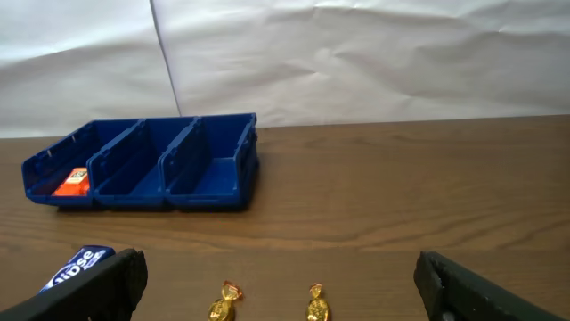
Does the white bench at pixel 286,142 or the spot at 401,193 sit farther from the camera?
white bench not found
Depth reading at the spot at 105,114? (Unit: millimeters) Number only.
637
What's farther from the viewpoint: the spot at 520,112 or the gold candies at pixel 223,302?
spot at 520,112
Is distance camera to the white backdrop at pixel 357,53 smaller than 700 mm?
yes
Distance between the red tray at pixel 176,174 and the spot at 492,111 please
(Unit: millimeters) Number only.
not in view
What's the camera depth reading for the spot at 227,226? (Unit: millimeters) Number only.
367
